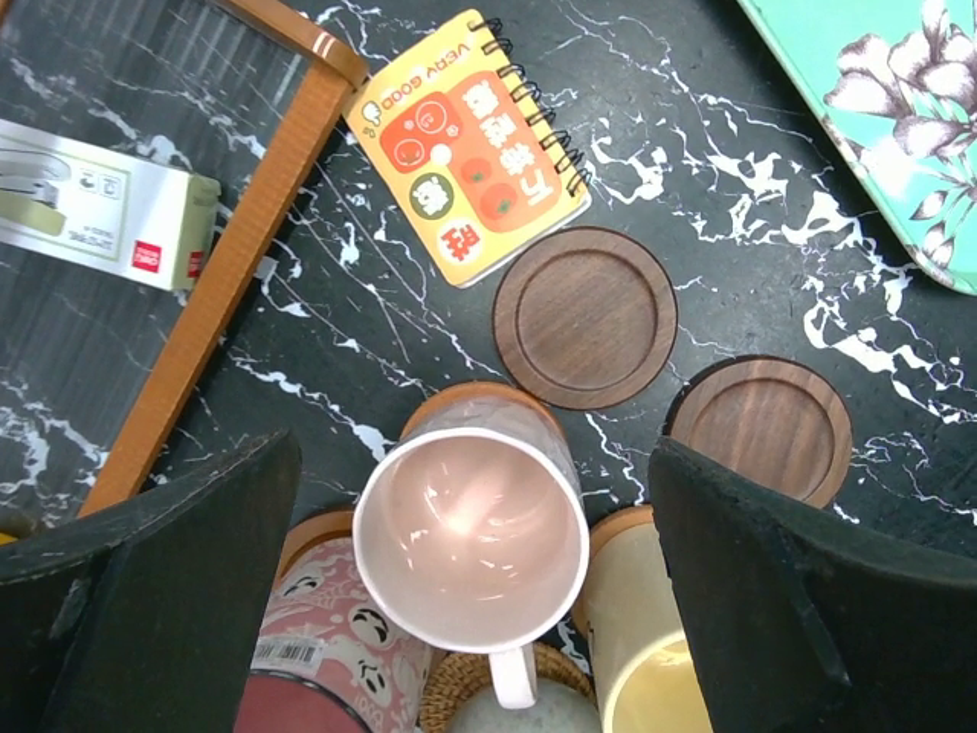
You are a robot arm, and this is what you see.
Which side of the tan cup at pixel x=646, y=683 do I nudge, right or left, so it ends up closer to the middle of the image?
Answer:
Right
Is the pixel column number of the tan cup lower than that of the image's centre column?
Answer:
No
